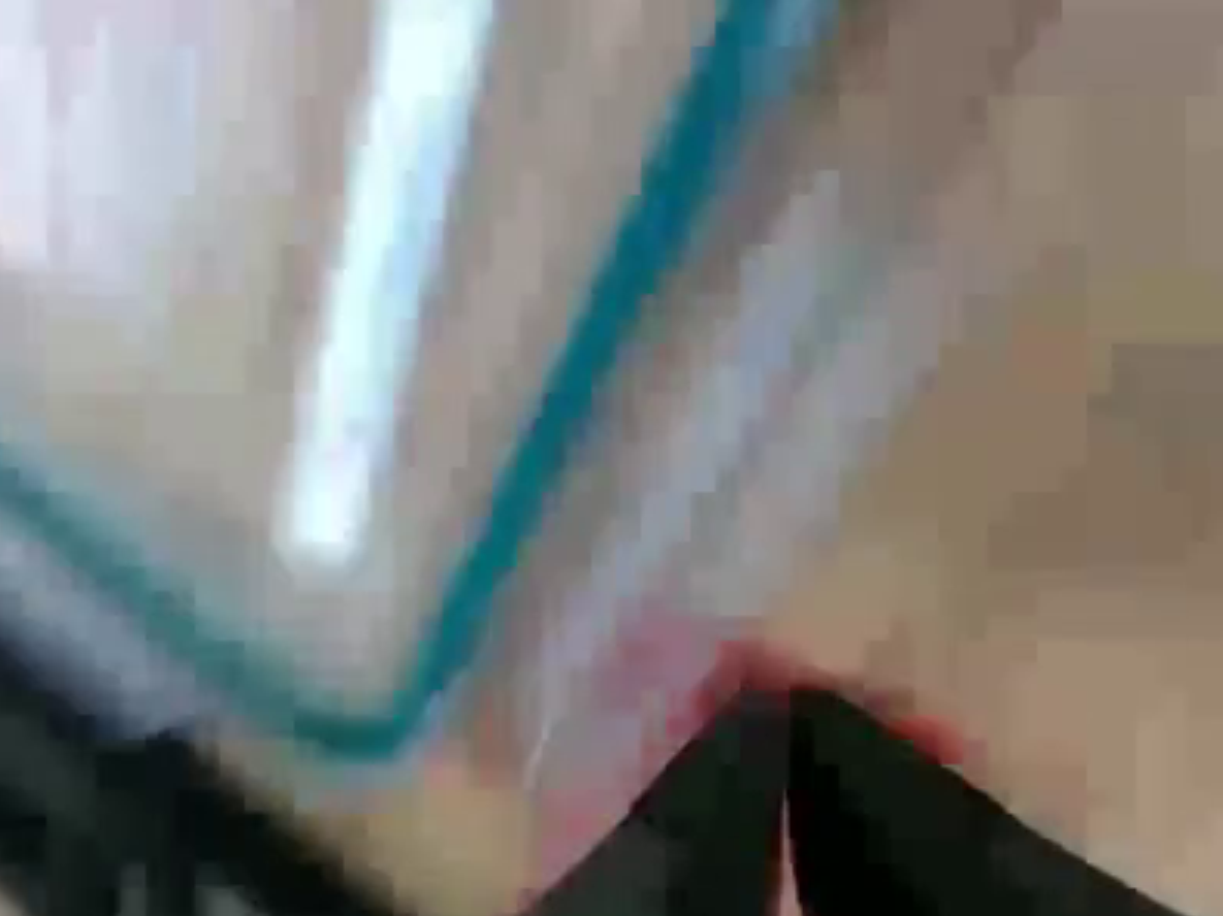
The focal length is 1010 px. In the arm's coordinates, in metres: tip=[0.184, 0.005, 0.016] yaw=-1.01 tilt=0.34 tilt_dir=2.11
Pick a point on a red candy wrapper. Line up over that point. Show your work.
Red candy wrapper: pixel (747, 660)
Where the gripper would land: (848, 633)
Gap right in the image ≈ -0.015 m
Gap up in the image ≈ -0.006 m
Image right, in the arm's axes = (cos(yaw), sin(yaw)) = (cos(-1.01), sin(-1.01)) = (0.532, -0.847)
Image up, in the arm's axes = (-sin(yaw), cos(yaw)) = (0.847, 0.532)
Move = gap right × image right + gap up × image up = -0.015 × (0.532, -0.847) + (-0.006) × (0.847, 0.532) = (-0.013, 0.010) m
Goal = tip + move = (0.184, 0.005) + (-0.013, 0.010) = (0.171, 0.015) m
Length of the move = √((-0.013)² + 0.010²) = 0.016 m
Lined up to begin with (within 0.02 m)? 0.016 < 0.02, so yes
